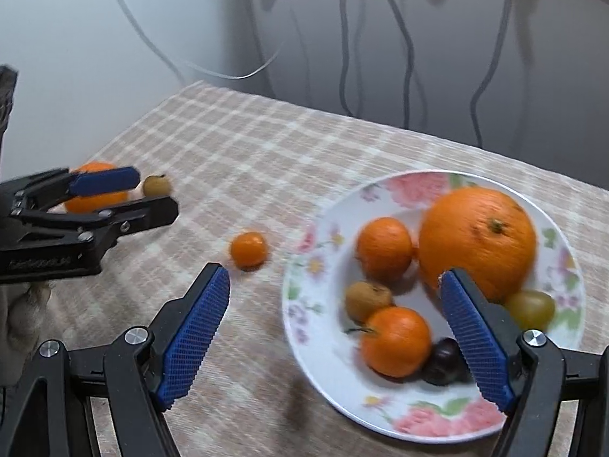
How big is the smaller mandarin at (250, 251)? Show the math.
Real size: about 2.6 cm
Opposite edges: (241, 233), (257, 266)
Size in pixels = sqrt((257 - 241)^2 + (266 - 233)^2) = 37 px
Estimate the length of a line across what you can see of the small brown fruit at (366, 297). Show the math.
Real size: about 2.6 cm
Opposite edges: (346, 311), (384, 286)
Size in pixels = sqrt((384 - 346)^2 + (311 - 286)^2) = 45 px
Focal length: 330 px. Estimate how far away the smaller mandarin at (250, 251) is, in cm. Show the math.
Distance from the camera = focal length * real size / size in pixels = 330 * 2.6 / 37 = 23.2 cm
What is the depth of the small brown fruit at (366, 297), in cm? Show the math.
Distance from the camera = focal length * real size / size in pixels = 330 * 2.6 / 45 = 19.1 cm
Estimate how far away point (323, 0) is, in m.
0.468
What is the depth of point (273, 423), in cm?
14.5
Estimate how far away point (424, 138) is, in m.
0.314
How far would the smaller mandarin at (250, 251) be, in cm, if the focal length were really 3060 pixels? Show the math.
Distance from the camera = focal length * real size / size in pixels = 3060 * 2.6 / 37 = 215.0 cm
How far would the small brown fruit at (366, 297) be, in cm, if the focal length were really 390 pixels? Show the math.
Distance from the camera = focal length * real size / size in pixels = 390 * 2.6 / 45 = 22.5 cm
